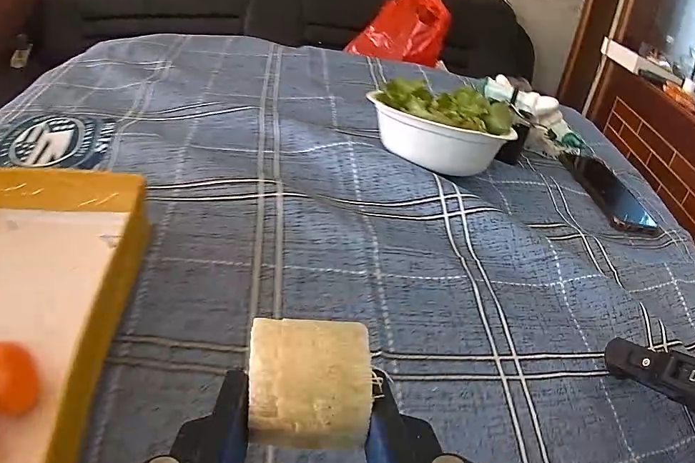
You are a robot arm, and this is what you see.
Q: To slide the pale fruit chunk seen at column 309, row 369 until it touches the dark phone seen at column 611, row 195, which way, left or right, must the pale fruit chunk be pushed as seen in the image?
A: right
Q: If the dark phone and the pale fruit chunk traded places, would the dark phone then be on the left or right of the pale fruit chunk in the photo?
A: left
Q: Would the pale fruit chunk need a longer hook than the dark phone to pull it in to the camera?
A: no
